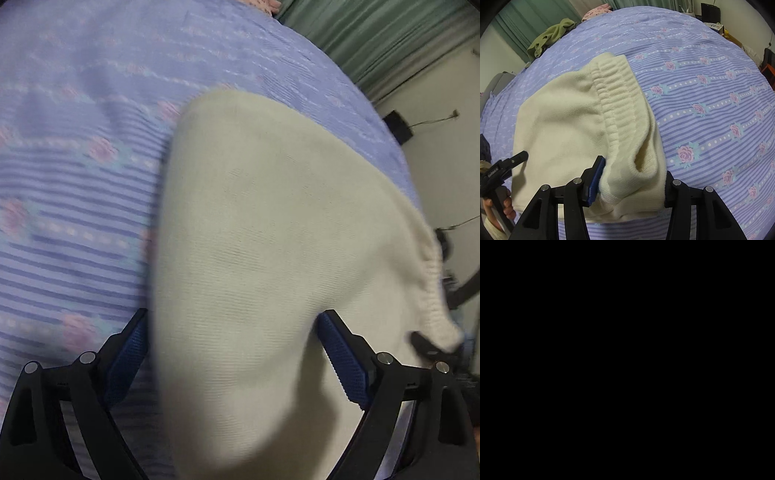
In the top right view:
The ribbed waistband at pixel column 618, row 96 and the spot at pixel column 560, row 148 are 9.3 centimeters apart.
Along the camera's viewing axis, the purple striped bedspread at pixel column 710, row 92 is 13.1 centimeters out.
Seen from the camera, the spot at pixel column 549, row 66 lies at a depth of 33.7 centimeters.
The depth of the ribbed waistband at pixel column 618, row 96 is 11.6 centimeters.
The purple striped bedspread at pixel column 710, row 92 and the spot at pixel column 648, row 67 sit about 10.7 centimeters from each other.
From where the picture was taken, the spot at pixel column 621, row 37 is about 27.4 centimeters away.
